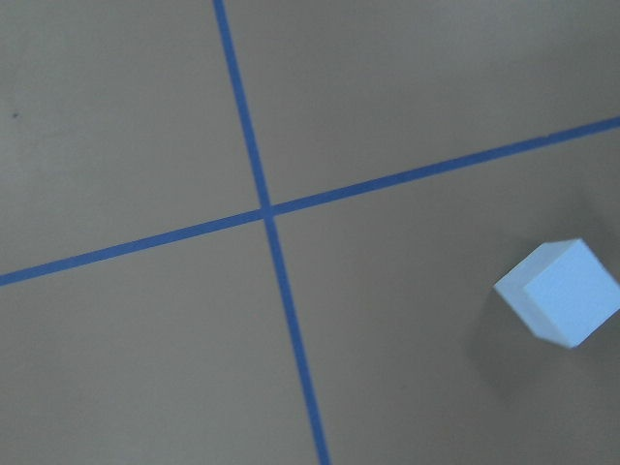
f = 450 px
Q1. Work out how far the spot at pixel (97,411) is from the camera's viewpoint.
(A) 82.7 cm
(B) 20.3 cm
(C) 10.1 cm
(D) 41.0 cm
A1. D

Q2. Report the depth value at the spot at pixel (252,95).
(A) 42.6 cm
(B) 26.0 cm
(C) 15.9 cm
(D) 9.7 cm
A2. A

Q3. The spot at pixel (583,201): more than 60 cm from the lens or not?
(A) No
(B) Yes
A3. A

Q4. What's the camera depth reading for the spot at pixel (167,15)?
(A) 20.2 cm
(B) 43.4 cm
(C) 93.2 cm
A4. B

